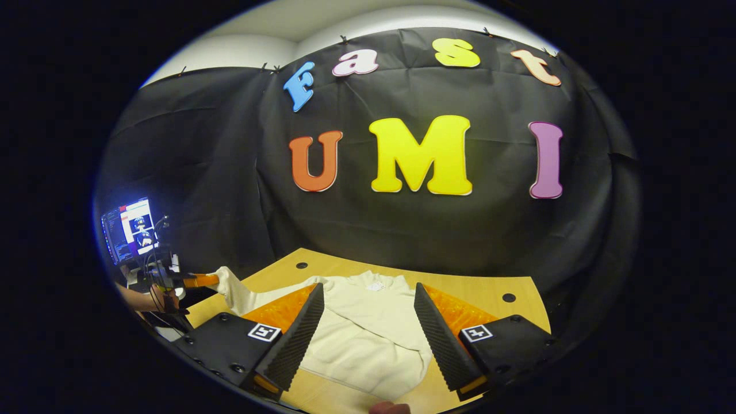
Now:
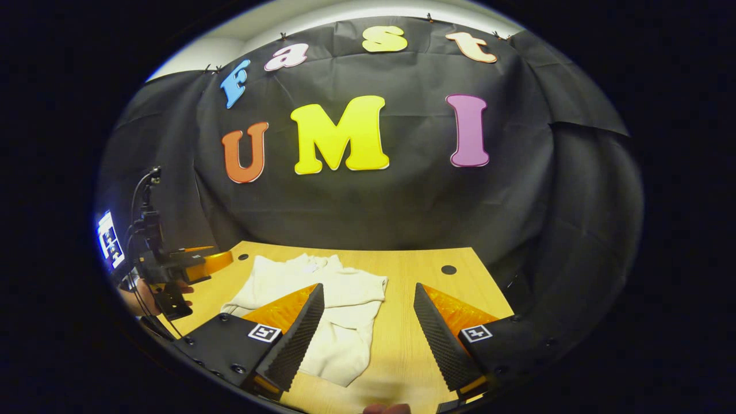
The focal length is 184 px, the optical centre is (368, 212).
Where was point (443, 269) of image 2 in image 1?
[503, 297]
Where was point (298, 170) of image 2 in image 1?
[375, 187]
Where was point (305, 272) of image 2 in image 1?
[370, 290]
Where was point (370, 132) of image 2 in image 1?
[455, 155]
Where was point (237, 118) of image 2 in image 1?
[305, 123]
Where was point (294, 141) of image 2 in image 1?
[372, 156]
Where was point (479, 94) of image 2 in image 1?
[556, 122]
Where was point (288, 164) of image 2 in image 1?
[363, 179]
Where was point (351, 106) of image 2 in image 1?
[435, 124]
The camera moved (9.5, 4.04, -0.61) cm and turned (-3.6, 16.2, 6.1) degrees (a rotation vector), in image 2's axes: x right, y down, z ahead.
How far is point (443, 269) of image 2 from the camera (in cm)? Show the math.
Same point in image 1: (503, 297)
Lens distortion: too large to triangulate
Depth: about 56.6 cm
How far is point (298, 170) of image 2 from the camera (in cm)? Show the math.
Same point in image 1: (375, 187)
Lens distortion: too large to triangulate
Depth: about 66.6 cm
